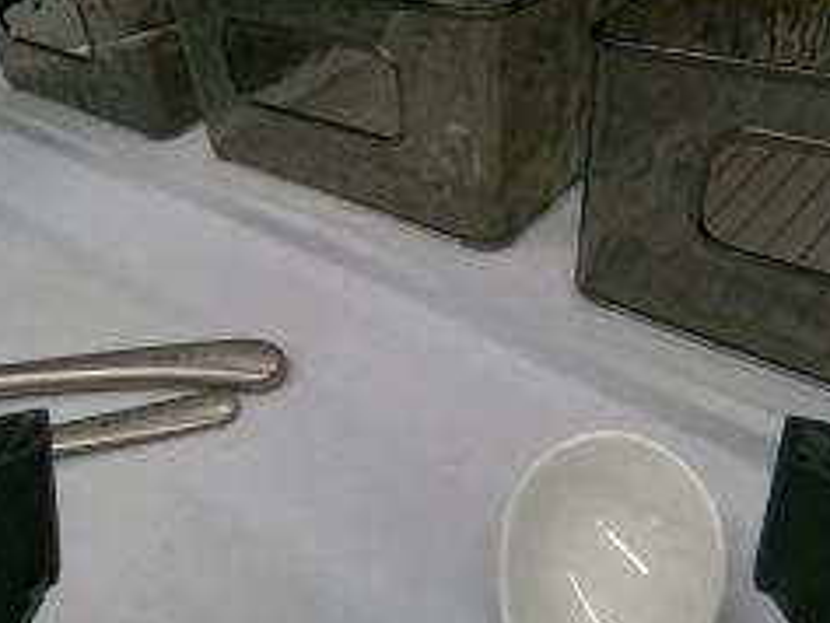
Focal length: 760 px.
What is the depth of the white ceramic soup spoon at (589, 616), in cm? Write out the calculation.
Real size ~ 3.9 cm
Opposite edges: (502, 616), (719, 616)
Apparent size = 719 - 502 = 217 px
Distance from the camera = focal length * real size / apparent size = 760 * 3.9 / 217 = 13.7 cm
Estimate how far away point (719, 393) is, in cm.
19.2
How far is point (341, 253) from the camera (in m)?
0.262
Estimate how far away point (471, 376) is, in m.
0.210
